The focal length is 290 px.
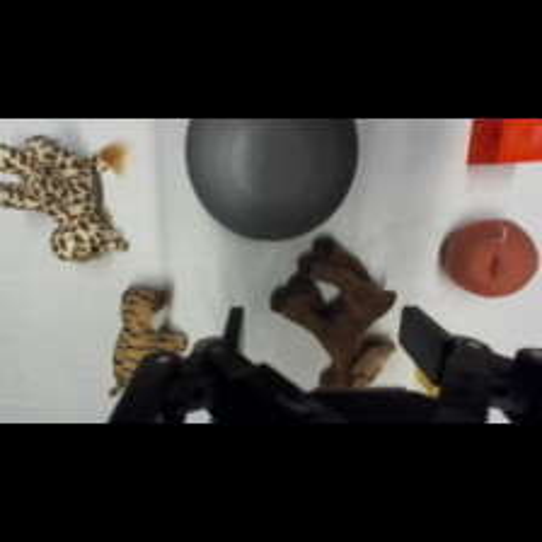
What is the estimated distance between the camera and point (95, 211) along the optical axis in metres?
0.354

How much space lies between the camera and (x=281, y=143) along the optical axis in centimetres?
35.0

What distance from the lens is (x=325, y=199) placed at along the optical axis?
336 millimetres

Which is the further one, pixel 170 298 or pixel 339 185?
pixel 170 298

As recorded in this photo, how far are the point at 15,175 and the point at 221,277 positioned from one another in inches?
10.89

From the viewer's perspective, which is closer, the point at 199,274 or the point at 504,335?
the point at 199,274

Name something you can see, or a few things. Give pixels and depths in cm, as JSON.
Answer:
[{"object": "deer", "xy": [335, 308], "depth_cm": 39.8}, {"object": "grey bowl", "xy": [272, 175], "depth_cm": 35.8}, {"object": "spotted toy", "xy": [59, 192], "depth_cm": 29.9}, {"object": "cube", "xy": [506, 139], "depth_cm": 30.8}, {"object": "ball", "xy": [489, 257], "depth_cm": 33.0}]

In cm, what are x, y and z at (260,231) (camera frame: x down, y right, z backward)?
(-5.0, -1.4, -33.5)

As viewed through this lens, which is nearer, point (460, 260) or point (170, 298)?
point (460, 260)

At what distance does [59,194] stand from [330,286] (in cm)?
33.1

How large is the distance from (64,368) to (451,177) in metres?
0.602

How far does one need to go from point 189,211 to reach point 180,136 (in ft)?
0.290

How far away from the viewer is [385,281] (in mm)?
406

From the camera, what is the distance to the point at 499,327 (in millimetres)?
430

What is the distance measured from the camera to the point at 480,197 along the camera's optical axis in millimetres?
375

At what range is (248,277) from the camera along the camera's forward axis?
1.314 feet

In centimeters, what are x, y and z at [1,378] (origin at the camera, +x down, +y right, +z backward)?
(15.7, -40.8, -44.1)

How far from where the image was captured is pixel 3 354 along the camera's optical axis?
42.9 cm
